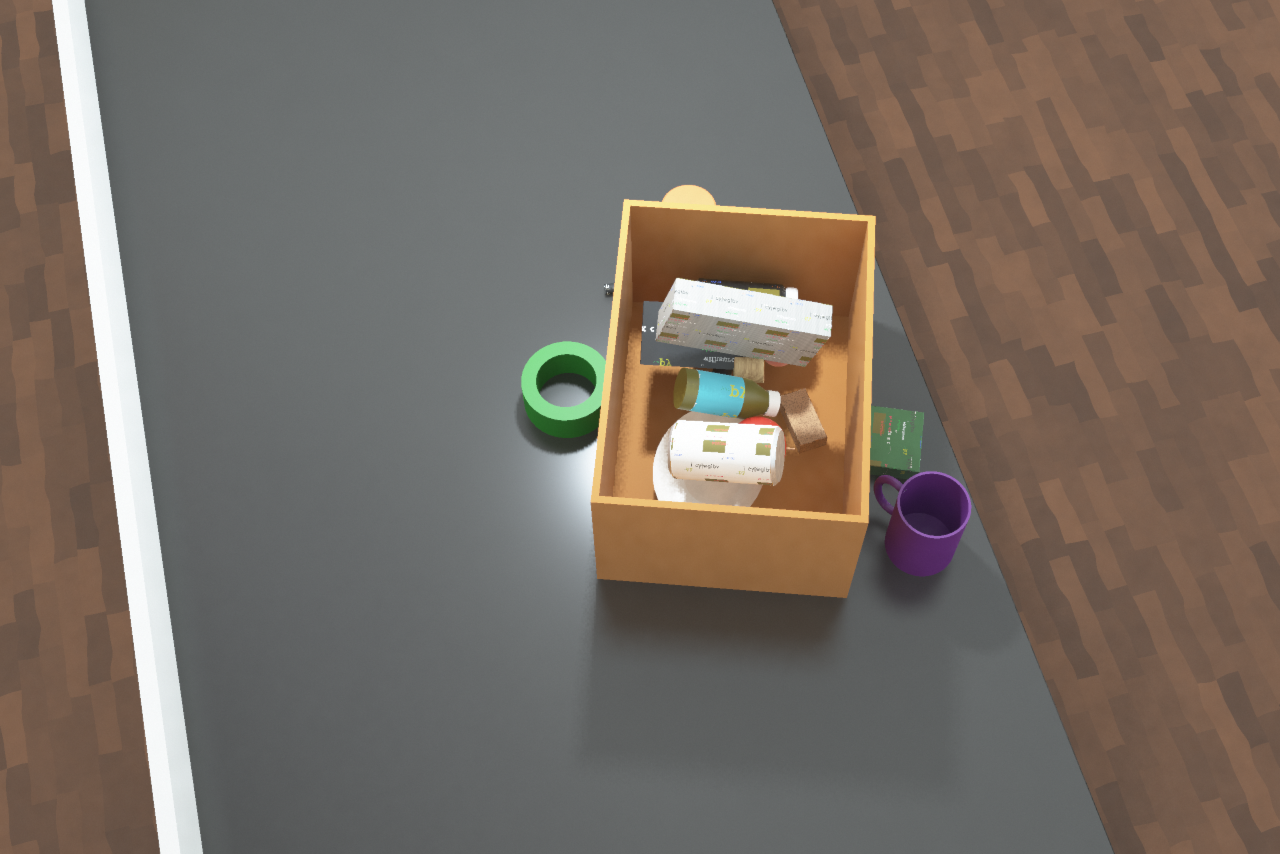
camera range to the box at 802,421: 1.99 meters
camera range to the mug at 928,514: 1.95 meters
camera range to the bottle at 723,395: 1.82 meters
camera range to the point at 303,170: 2.20 meters
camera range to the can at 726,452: 1.75 meters
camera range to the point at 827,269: 1.99 meters
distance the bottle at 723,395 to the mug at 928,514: 0.32 meters
